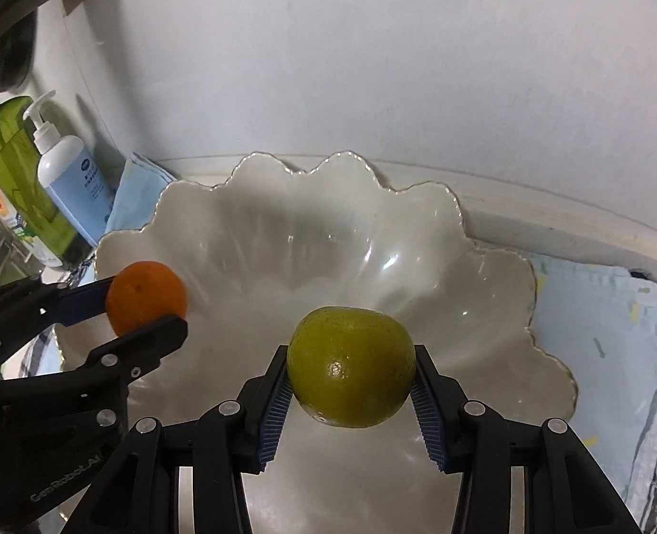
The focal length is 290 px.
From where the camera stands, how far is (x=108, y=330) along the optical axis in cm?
15.7

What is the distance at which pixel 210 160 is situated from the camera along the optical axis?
219mm

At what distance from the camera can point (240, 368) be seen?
0.168m

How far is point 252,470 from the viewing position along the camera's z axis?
0.061 m

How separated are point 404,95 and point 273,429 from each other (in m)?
0.170

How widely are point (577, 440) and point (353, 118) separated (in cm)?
18.9

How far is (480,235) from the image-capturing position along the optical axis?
0.191 m

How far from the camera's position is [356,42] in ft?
0.400

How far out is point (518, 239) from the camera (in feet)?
0.597

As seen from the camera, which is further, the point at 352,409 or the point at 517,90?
the point at 517,90

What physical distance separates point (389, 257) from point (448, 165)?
0.244 feet

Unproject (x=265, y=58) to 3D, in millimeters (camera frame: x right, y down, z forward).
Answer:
(-40, -123, 140)

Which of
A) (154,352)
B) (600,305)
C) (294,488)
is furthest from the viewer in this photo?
(600,305)

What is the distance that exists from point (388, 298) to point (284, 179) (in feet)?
0.331

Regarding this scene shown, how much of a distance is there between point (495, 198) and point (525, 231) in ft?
0.114

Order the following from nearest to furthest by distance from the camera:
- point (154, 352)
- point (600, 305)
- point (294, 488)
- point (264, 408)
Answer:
point (264, 408) < point (154, 352) < point (294, 488) < point (600, 305)

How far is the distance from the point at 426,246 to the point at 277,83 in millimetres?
133

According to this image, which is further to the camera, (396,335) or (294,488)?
(294,488)

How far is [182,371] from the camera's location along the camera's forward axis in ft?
0.552

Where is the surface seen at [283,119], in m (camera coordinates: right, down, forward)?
(-0.031, -0.097, 0.176)

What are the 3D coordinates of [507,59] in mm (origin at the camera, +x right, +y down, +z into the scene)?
(90, -109, 102)

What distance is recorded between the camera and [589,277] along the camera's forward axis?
161mm

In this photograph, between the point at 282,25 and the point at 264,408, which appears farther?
the point at 282,25
